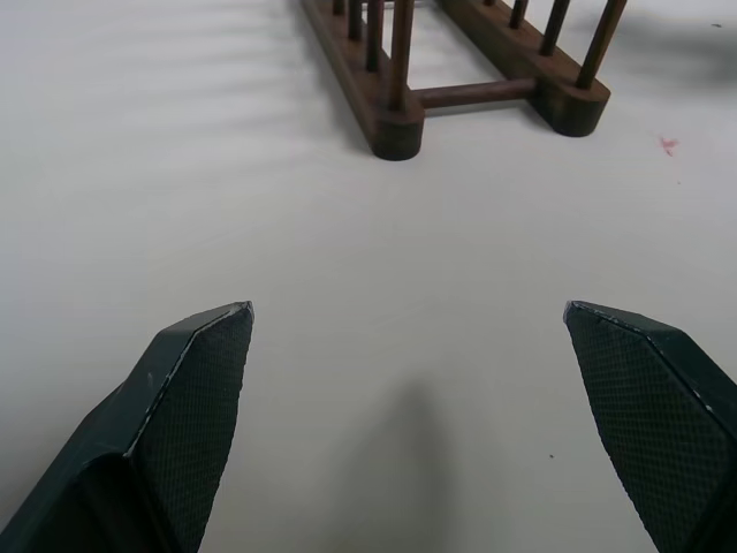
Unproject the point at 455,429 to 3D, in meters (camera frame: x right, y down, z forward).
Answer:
(0.022, 0.039, 0.117)

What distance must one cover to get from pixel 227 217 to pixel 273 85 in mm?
105

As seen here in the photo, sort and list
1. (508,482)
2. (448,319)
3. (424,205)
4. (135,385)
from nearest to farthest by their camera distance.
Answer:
1. (135,385)
2. (508,482)
3. (448,319)
4. (424,205)

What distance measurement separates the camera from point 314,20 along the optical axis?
27.4 centimetres

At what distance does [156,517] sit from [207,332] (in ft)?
0.096

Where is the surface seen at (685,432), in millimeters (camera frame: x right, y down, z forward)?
(45, 22, 64)

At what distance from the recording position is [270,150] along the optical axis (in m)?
0.197

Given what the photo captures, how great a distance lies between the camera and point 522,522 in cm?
10.1

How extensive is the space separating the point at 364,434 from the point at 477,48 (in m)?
0.250

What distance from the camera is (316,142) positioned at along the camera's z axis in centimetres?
20.2

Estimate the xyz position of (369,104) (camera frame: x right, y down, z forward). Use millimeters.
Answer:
(0, -74, 193)

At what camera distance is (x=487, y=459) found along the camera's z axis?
112mm

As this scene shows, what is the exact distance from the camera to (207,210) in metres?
0.169

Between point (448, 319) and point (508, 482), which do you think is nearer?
point (508, 482)

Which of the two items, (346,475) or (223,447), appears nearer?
(223,447)

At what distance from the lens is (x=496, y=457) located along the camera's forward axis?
0.366 ft

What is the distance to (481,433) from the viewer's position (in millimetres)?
116

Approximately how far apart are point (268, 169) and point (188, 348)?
0.129 m

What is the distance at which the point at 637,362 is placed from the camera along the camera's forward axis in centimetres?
7.6

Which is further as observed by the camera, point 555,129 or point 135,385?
point 555,129

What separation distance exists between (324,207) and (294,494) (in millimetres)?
103

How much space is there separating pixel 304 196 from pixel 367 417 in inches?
3.65

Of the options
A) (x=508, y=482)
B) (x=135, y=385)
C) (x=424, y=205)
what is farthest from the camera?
(x=424, y=205)
